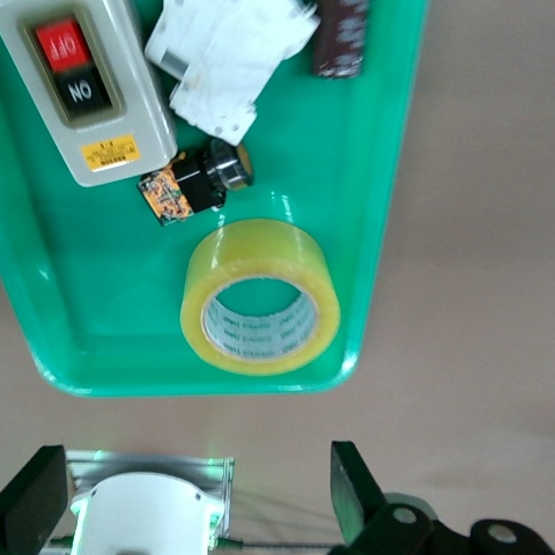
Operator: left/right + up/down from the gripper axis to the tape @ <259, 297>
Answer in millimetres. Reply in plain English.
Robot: To line the gripper up with the tape @ <259, 297> in its own frame, it should move 35 mm to the right and 32 mm up.
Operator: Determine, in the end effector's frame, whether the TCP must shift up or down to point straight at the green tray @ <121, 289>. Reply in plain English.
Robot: In the gripper's frame, the vertical direction toward the green tray @ <121, 289> is up.
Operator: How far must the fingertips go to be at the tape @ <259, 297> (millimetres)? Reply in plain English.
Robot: The gap between the jaw tips and the tape @ <259, 297> is about 209 mm.
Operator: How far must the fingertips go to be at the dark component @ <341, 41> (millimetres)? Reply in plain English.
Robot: The gap between the jaw tips and the dark component @ <341, 41> is about 208 mm.
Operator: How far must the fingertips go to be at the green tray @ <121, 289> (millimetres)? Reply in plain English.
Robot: The gap between the jaw tips and the green tray @ <121, 289> is about 215 mm.
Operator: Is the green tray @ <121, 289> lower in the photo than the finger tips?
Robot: No.
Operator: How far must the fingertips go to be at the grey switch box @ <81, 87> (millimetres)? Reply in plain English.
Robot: The gap between the jaw tips and the grey switch box @ <81, 87> is about 177 mm.
